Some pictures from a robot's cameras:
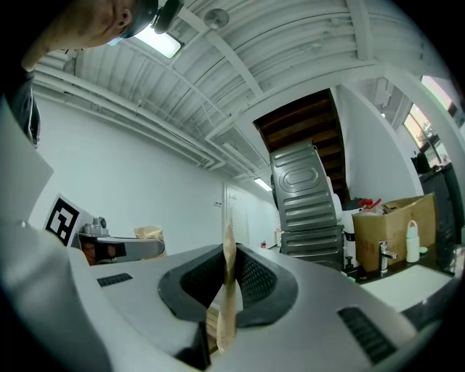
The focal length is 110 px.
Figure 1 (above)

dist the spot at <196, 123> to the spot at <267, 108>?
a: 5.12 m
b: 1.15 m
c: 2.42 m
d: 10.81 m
b
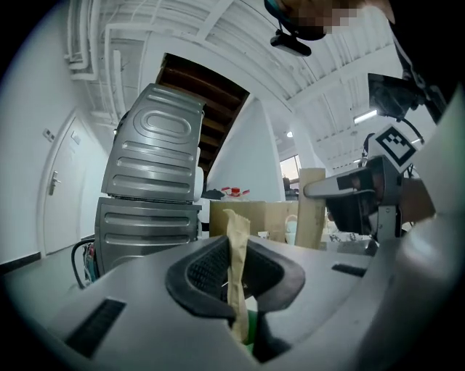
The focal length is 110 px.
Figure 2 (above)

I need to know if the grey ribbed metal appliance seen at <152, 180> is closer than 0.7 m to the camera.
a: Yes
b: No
a
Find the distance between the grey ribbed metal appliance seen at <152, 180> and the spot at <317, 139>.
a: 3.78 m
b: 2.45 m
a
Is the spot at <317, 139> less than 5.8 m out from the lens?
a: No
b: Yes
b
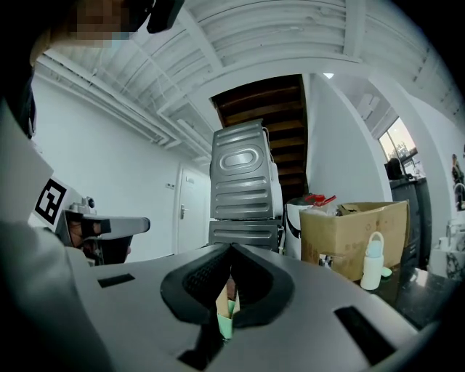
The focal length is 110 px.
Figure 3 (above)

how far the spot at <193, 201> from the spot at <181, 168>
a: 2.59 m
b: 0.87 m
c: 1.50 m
b
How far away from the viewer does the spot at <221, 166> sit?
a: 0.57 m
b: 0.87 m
b
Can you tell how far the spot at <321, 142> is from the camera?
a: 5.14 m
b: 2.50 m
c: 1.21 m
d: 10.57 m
c
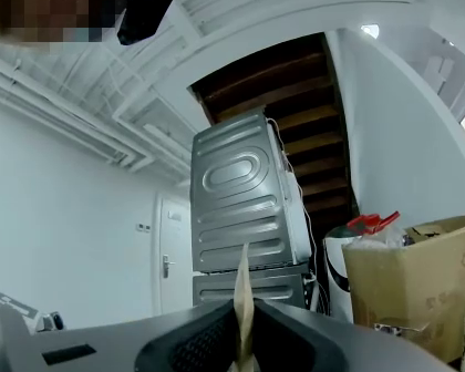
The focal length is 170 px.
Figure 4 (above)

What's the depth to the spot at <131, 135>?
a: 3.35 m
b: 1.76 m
b
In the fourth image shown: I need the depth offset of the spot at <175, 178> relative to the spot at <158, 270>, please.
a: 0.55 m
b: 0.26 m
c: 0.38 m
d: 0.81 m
d
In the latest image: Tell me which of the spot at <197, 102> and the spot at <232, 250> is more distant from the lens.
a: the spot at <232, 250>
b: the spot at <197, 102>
b
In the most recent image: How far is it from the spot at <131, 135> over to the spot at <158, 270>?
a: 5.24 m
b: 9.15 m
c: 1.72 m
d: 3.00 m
c
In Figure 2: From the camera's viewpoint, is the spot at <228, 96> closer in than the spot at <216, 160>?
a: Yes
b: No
a
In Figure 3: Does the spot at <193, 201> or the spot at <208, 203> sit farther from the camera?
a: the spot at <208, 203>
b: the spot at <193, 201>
a
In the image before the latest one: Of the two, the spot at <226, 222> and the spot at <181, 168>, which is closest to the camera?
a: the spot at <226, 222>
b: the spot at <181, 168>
a
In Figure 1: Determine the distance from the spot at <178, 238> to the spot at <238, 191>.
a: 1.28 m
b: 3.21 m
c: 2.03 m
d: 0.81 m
c
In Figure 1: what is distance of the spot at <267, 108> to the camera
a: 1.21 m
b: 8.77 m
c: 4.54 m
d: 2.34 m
a
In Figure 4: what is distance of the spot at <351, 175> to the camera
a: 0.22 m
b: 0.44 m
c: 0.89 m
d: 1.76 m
d
